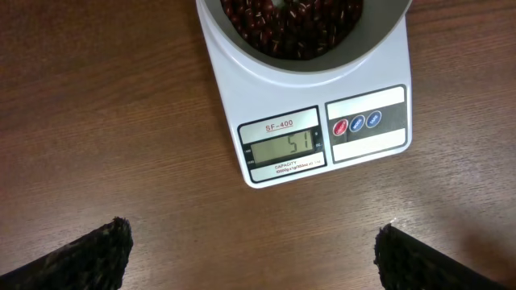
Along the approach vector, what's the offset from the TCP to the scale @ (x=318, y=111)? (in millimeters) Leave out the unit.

134

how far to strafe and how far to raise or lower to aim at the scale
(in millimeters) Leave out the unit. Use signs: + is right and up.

(+49, +3)

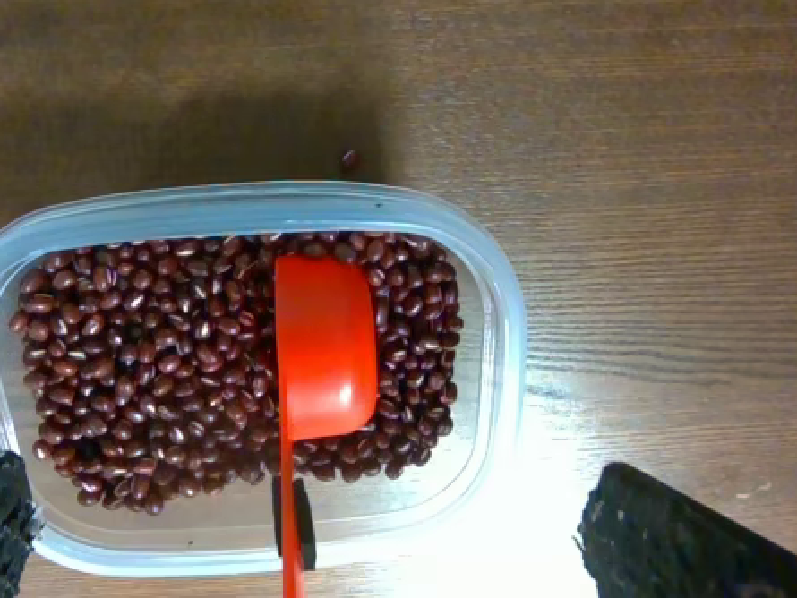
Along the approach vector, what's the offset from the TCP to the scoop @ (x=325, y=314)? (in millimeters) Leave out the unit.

79

